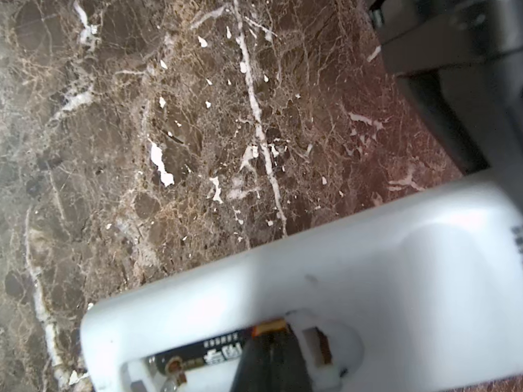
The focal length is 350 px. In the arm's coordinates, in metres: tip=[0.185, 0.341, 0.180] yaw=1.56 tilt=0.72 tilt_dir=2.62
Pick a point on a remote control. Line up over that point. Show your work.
Remote control: pixel (394, 281)
Spot straight below the gripper: (168, 265)
Error right in the picture ≈ 0.025 m
Error up in the picture ≈ 0.019 m (measured in the arm's xy plane; from this camera angle, the point appears below the landing spot)
Picture right, in the arm's axes = (cos(yaw), sin(yaw)) = (cos(1.56), sin(1.56)) = (0.011, 1.000)
Picture up, in the arm's axes = (-sin(yaw), cos(yaw)) = (-1.000, 0.011)
Move = error right * picture right + error up * picture up = 0.025 * (0.011, 1.000) + 0.019 * (-1.000, 0.011) = (-0.019, 0.025) m
Target = tip + move = (0.185, 0.341) + (-0.019, 0.025) = (0.166, 0.366) m
Length of the move = sqrt((-0.019)^2 + 0.025^2) = 0.031 m
Lined up to begin with (within 0.02 m)? 0.031 >= 0.02, so no
